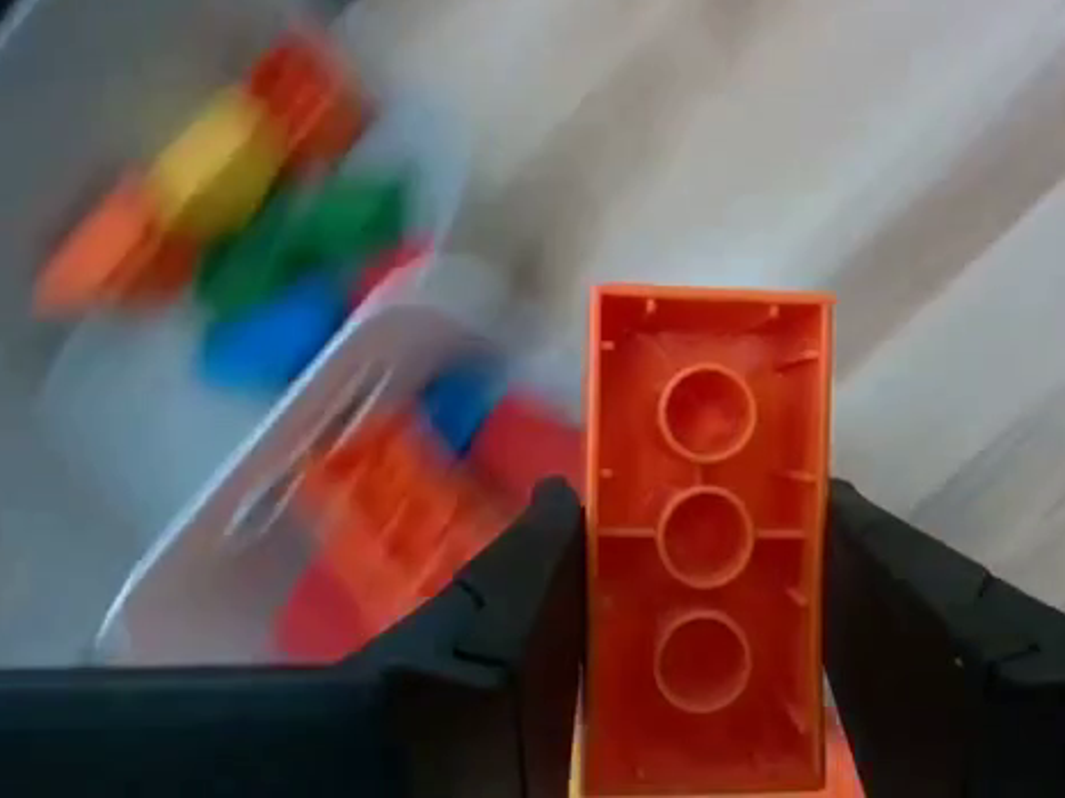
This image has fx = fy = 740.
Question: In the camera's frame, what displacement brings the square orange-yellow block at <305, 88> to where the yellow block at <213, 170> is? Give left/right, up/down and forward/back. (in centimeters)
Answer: 3.2 to the left, 2.7 down, 0.2 forward

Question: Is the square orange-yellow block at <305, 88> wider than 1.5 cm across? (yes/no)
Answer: Yes

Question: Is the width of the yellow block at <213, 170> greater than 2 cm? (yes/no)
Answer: Yes

